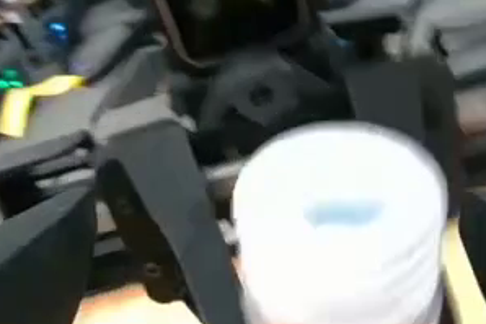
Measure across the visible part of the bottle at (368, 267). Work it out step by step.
True span ≈ 3.1 cm
Opposite edges: (240, 267), (441, 267)
Span in pixels = 441 - 240 = 201 px
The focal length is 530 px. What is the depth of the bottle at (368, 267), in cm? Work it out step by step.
Depth = focal length * true span / span in pixels = 530 * 3.1 / 201 = 8.2 cm
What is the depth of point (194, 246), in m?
0.127
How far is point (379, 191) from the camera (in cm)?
8.0
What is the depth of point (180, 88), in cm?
18.0
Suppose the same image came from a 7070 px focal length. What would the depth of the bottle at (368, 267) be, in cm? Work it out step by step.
Depth = focal length * true span / span in pixels = 7070 * 3.1 / 201 = 109.0 cm
